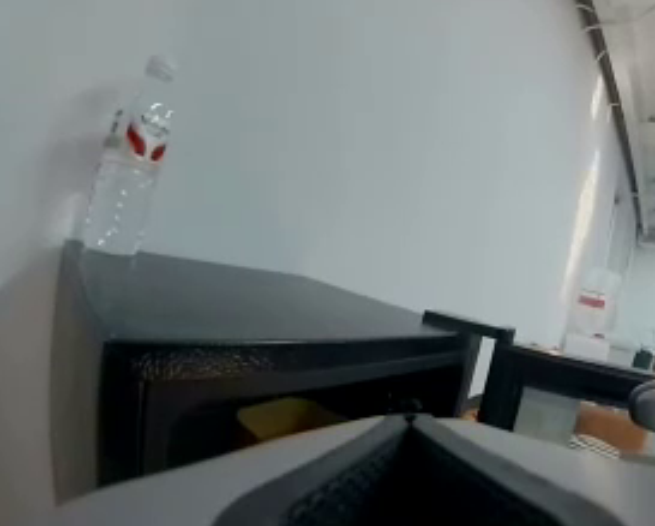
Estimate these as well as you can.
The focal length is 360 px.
- From this vantage point, how far off is the point at (495, 219)?
- 44.6 in
- Which is closer: the point at (205, 299), the point at (404, 260)?
- The point at (205, 299)
- From where this photo was taken, how far away is the point at (433, 214)?
- 35.2 in
- I'm wondering how far the point at (502, 335) is from the point at (433, 214).
- 22.9 in
- Determine whether the point at (301, 462) or the point at (502, 335) is closer to the camera.
- The point at (301, 462)
- is the camera less than 30 in away from the point at (497, 90)
Answer yes or no.
- No
- What distance separates the point at (205, 299) from the point at (497, 90)?
- 44.1 in
